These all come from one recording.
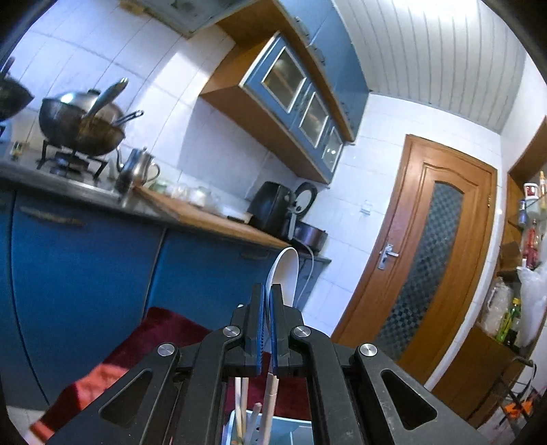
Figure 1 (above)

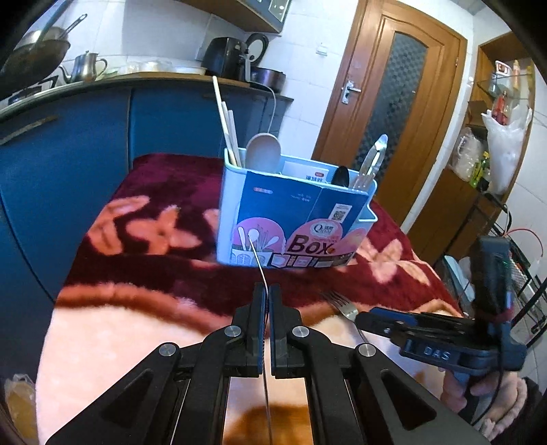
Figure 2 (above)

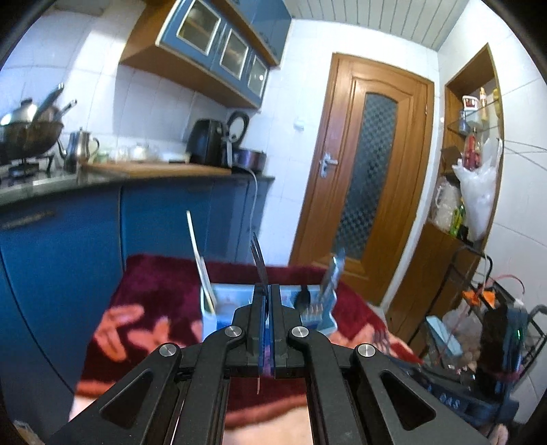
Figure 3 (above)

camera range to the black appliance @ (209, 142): 1069mm.
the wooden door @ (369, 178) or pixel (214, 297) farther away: The wooden door @ (369, 178).
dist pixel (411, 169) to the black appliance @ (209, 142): 1394mm.
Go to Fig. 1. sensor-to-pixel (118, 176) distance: 688mm.
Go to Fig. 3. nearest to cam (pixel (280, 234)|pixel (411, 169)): Pixel (411, 169).
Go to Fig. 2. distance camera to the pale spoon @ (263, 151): 154mm.
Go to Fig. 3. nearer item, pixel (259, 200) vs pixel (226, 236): Pixel (226, 236).
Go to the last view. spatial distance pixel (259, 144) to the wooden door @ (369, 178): 880mm.
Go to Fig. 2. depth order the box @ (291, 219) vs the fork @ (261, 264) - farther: The fork.
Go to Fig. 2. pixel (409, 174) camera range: 1249mm.
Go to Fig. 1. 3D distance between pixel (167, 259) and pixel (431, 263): 1484mm.
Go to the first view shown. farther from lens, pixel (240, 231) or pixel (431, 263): Pixel (431, 263).
